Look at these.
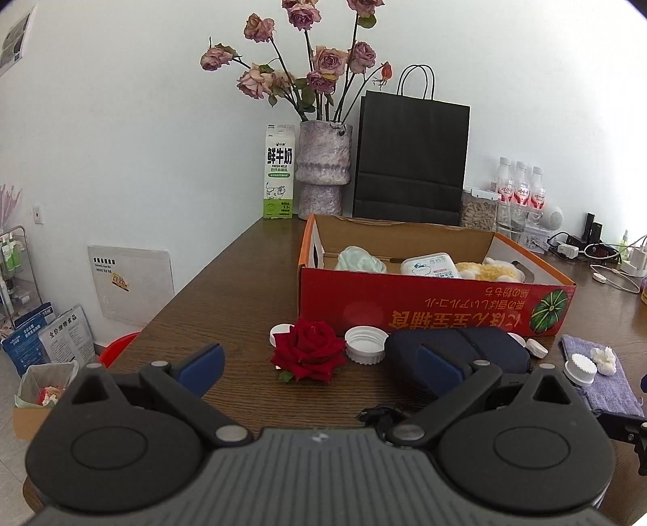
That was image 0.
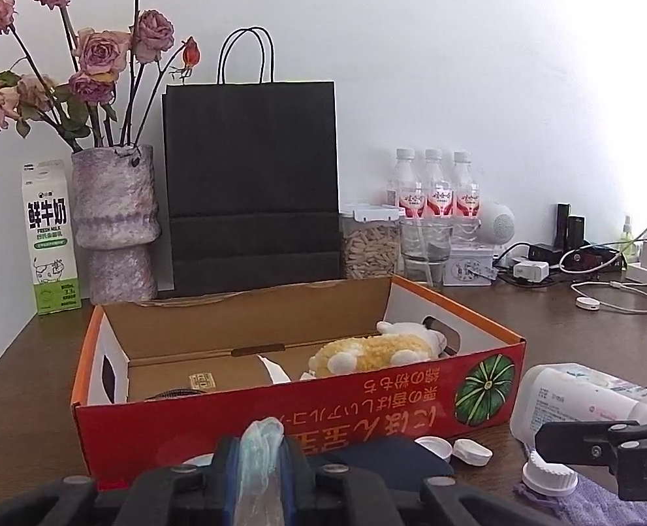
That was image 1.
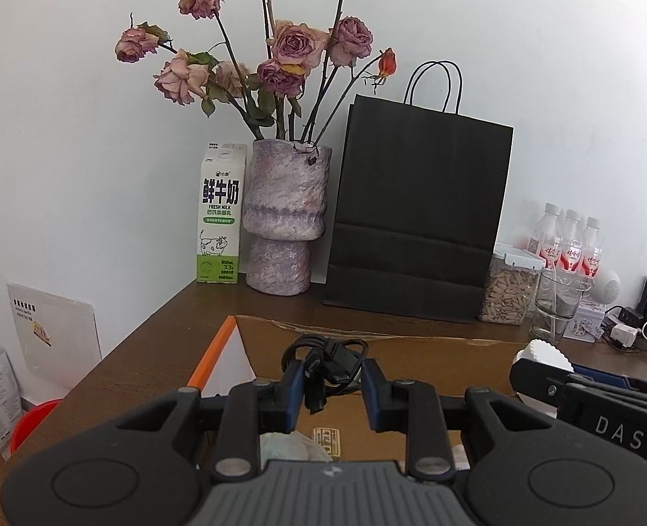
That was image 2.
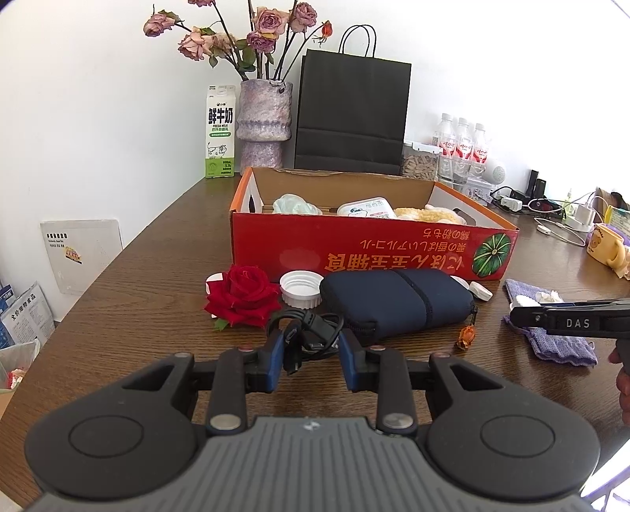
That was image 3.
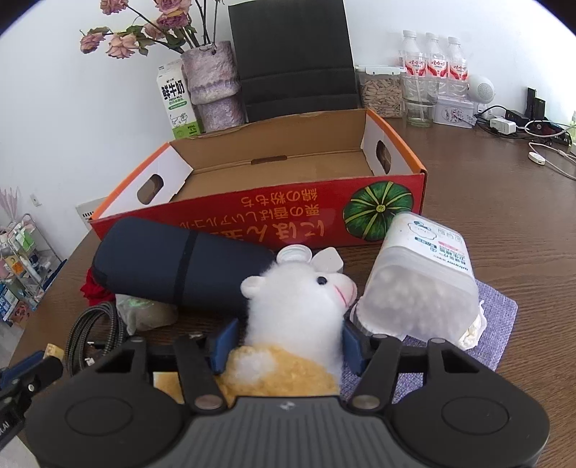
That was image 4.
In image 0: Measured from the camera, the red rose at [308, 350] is twenty-three centimetres away.
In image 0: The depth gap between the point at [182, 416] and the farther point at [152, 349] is eighteen centimetres.
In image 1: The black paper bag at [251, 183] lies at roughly seventy-one centimetres from the camera.
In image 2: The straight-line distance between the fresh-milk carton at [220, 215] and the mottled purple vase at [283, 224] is eleven centimetres.
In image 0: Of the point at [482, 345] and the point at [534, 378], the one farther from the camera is the point at [482, 345].
